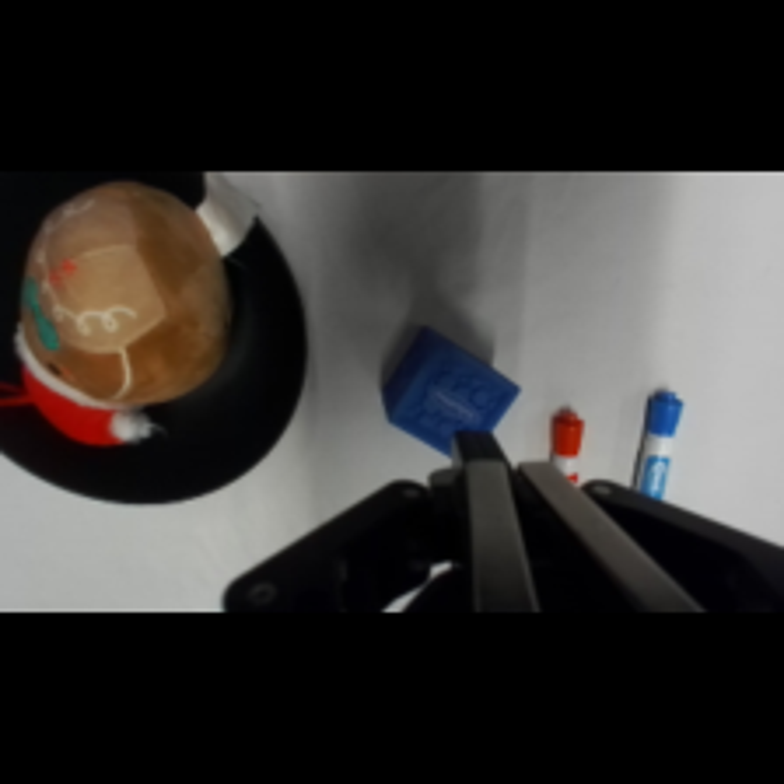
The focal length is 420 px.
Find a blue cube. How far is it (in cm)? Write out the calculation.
Location: (439, 390)
Endpoints: (420, 437), (472, 358)
Size in pixels = √((472 − 420)² + (437 − 358)²) = 95 px
Physical size ≈ 5.3 cm
Depth = focal length × physical size / size in pixels = 420 × 5.3 / 95 = 23.4 cm
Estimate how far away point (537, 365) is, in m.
0.291
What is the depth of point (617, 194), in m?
0.267
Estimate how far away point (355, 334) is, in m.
0.276
